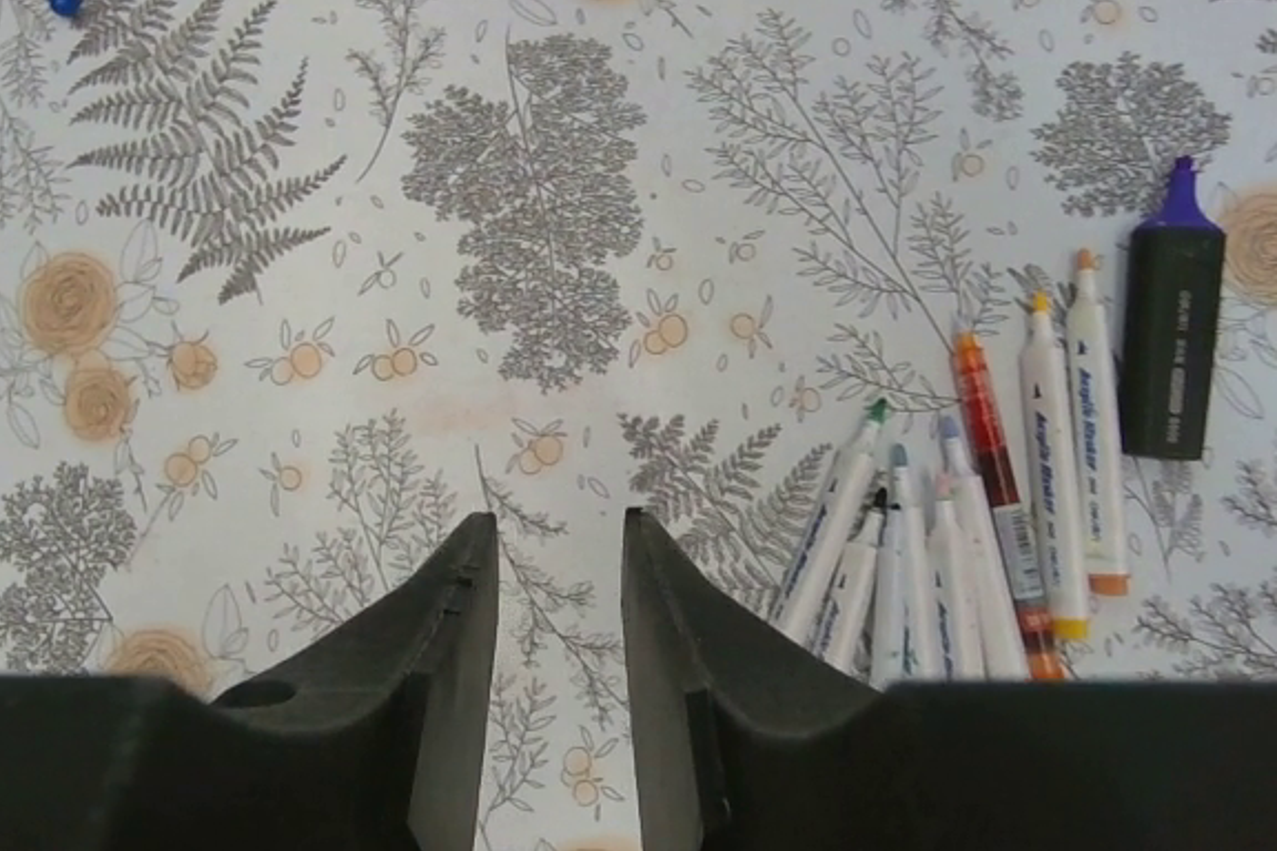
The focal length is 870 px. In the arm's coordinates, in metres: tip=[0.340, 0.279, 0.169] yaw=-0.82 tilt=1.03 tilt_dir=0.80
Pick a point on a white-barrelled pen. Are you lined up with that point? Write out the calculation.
White-barrelled pen: at (850, 590)
Spot straight below the gripper: (603, 547)
Gap right in the image ≈ 0.081 m
Gap up in the image ≈ -0.014 m
Image right, in the arm's axes = (cos(yaw), sin(yaw)) = (cos(-0.82), sin(-0.82)) = (0.682, -0.731)
Image up, in the arm's axes = (-sin(yaw), cos(yaw)) = (0.731, 0.682)
Move = gap right · image right + gap up · image up = 0.081 · (0.682, -0.731) + (-0.014) · (0.731, 0.682) = (0.045, -0.069) m
Target = tip + move = (0.340, 0.279) + (0.045, -0.069) = (0.385, 0.210) m
Distance to move = √(0.045² + (-0.069)²) = 0.082 m
Lined up (within 0.02 m)? 0.082 ≥ 0.02, so no
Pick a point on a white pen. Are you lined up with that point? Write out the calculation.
White pen: at (1087, 329)
Spot straight below the gripper: (603, 547)
Gap right in the image ≈ 0.159 m
Gap up in the image ≈ 0.069 m
Image right, in the arm's axes = (cos(yaw), sin(yaw)) = (cos(-0.82), sin(-0.82)) = (0.682, -0.731)
Image up, in the arm's axes = (-sin(yaw), cos(yaw)) = (0.731, 0.682)
Move = gap right · image right + gap up · image up = 0.159 · (0.682, -0.731) + 0.069 · (0.731, 0.682) = (0.159, -0.069) m
Target = tip + move = (0.340, 0.279) + (0.159, -0.069) = (0.499, 0.210) m
Distance to move = √(0.159² + (-0.069)²) = 0.173 m
Lined up (within 0.02 m)? 0.173 ≥ 0.02, so no
